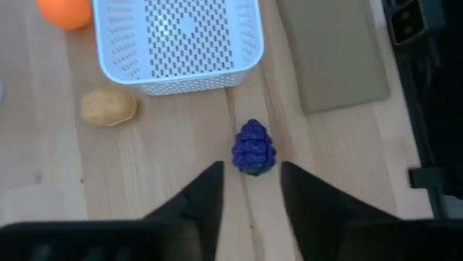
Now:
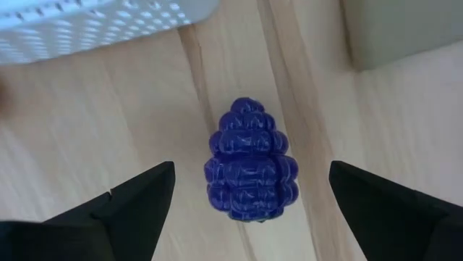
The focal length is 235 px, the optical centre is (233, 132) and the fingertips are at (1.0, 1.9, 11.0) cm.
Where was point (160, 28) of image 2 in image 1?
[219, 87]
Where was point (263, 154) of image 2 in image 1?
[260, 140]
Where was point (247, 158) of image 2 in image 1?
[253, 141]
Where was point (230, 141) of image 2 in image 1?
[246, 134]
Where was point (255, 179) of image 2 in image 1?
[257, 149]
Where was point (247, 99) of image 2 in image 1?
[254, 119]
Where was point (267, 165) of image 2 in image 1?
[262, 145]
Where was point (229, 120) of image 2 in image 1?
[246, 127]
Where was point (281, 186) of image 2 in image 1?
[267, 154]
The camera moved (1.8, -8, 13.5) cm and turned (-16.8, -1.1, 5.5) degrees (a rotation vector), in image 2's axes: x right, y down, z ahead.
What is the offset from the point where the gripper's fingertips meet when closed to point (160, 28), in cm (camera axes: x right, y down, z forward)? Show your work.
Same point in image 1: (219, 87)
Lens distortion: small
Corrected for the turn = (219, 87) rotated by (16.8, 1.1, -5.5) degrees = (214, 11)
Shift in x = 214 − 160 = 54 px
Pixels from centre = 214 − 233 = -19 px
Depth = (focal length × move right − pixels from centre × move ahead) ÷ shift = (235 × 1.8 − (-19) × 13.5) ÷ 54 = (423 − (-256.5)) ÷ 54 = 679.5 ÷ 54 = 12.6 cm
Right of the camera = (x − centre x) × depth ÷ focal length = (160 − 233) × 12.6 ÷ 235 = -3.9 cm
Down from the camera = (y − centre y) × depth ÷ focal length = (28 − 132) × 12.6 ÷ 235 = -5.6 cm
Offset = (right, down, depth) − fingertips = (-3.9, -5.6, 12.6) − (1.0, 1.9, 11.0) = (-4.9, -7.5, 1.6) cm
Between the fingers? no
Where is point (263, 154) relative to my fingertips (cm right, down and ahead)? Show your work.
Same point in image 1: (260, 140)
Lens distortion: small
Corrected for the turn = (260, 140) rotated by (16.8, 1.1, -5.5) degrees = (263, 67)
Shift in y = 67 − 154 = -87 px
Pixels from centre = 67 − 132 = -65 px
Depth = (focal length × move down − pixels from centre × move ahead) ÷ shift = (235 × (-8) − (-65) × 13.5) ÷ (-87) = (-1880 − (-877.5)) ÷ (-87) = -1002.5 ÷ (-87) = 11.5 cm
Right of the camera = (x − centre x) × depth ÷ focal length = (263 − 233) × 11.5 ÷ 235 = 1.5 cm
Down from the camera = (y − centre y) × depth ÷ focal length = (154 − 132) × 11.5 ÷ 235 = 1.1 cm
Offset = (right, down, depth) − fingertips = (1.5, 1.1, 11.5) − (1.0, 1.9, 11.0) = (0.5, -0.8, 0.5) cm
Between the fingers? maybe
